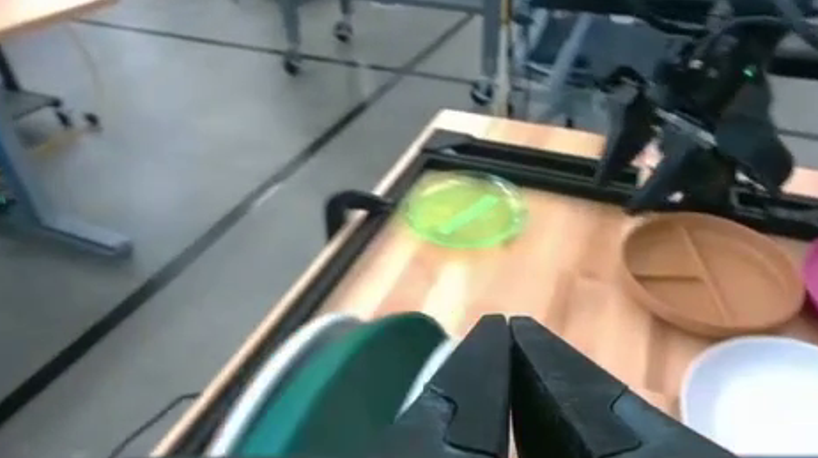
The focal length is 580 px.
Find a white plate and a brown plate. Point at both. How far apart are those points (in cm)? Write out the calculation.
White plate: at (779, 398), depth ≈ 49.2 cm
Brown plate: at (712, 278), depth ≈ 62.3 cm
Difference across the image ≈ 9.5 cm
Depth difference = 62.3 - 49.2 = 13.1 cm
Distance = √(difference across the image² + depth difference²) = √(9.5² + 13.1²) = 16.2 cm
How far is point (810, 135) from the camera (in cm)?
279.8
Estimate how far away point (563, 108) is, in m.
2.503
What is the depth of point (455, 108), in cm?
285.1
